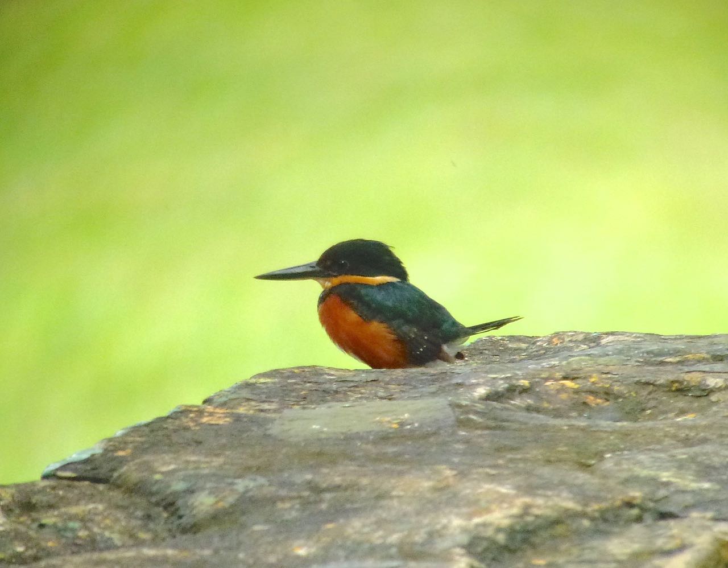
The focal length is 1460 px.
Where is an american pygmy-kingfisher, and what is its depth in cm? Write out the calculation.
Position in the image: (380, 309)
Opposite edges: (262, 274), (456, 350)
Apparent size = sqrt((456 - 262)**2 + (350 - 274)**2) = 208 px
Physical size ~ 9.0 cm
Distance from the camera = focal length * physical size / apparent size = 1460 * 9.0 / 208 = 63.2 cm
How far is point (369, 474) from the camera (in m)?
0.404
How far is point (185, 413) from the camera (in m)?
0.455
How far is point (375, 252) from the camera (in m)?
0.652
